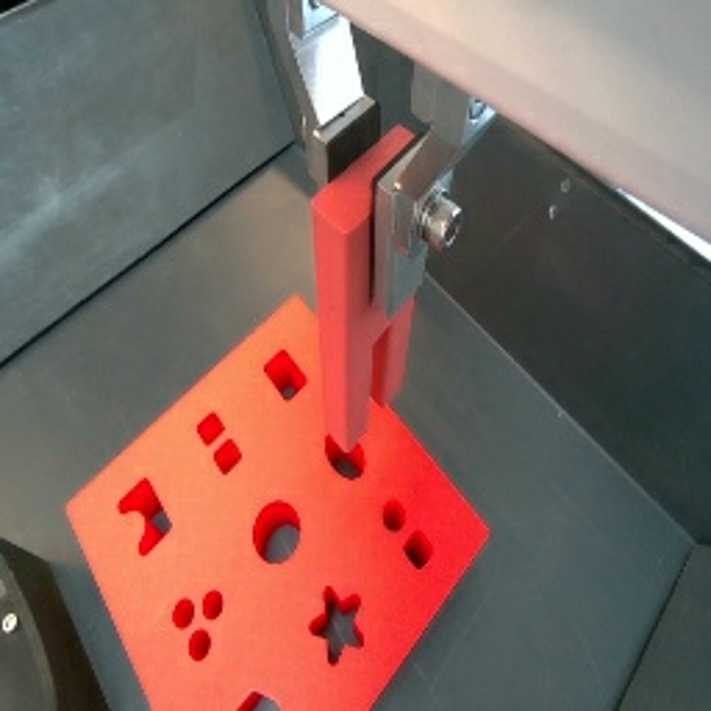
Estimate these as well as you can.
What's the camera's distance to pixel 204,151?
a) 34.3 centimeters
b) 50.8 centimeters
b) 50.8 centimeters
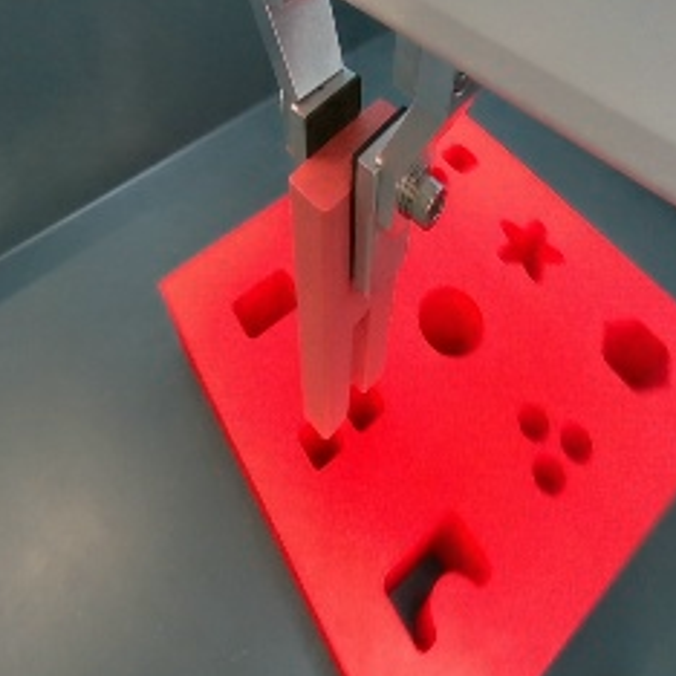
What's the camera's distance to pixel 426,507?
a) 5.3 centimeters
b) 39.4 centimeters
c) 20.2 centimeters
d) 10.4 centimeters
c) 20.2 centimeters
